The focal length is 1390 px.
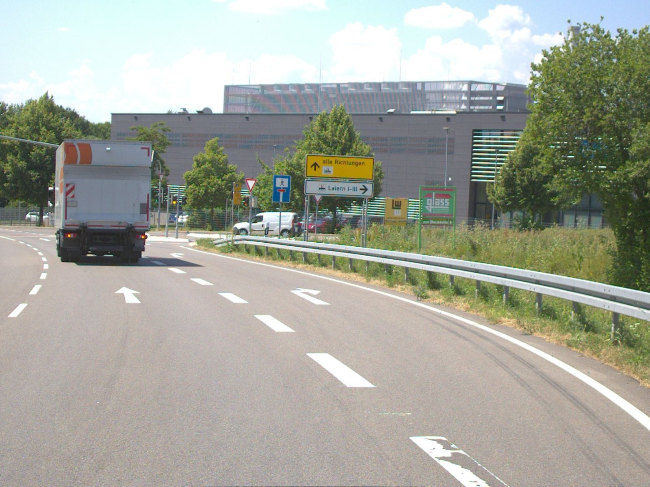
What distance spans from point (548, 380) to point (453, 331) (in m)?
5.59

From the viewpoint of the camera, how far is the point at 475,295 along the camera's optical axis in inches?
1055

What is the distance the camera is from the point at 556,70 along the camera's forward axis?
3655 centimetres

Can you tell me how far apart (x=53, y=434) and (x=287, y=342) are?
24.4 ft

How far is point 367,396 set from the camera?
12.0m

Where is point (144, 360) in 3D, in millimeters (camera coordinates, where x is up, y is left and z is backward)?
(-1216, 1887, -14510)

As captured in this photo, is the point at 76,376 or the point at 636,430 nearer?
the point at 636,430

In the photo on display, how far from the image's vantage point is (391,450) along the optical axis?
9.22m

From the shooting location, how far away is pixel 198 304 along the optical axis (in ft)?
77.4

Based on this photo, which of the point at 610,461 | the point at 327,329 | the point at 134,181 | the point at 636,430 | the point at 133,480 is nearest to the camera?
the point at 133,480

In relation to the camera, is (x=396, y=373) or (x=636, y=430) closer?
(x=636, y=430)

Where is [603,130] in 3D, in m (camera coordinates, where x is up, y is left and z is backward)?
(3.11, -7.67, -38.46)

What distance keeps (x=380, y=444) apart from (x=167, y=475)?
71.2 inches

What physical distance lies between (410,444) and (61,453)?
234cm

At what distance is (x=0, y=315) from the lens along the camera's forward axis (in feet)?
66.2

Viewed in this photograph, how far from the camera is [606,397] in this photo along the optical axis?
12.3 metres

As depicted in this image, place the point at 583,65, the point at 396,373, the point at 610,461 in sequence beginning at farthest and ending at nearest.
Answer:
the point at 583,65 → the point at 396,373 → the point at 610,461

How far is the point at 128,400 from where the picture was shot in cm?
1143

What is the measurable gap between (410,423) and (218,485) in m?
2.76

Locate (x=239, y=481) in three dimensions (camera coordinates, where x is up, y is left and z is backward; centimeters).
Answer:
(-137, 50, -805)

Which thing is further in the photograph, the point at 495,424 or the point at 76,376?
the point at 76,376

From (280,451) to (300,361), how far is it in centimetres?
571

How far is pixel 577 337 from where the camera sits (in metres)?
18.0
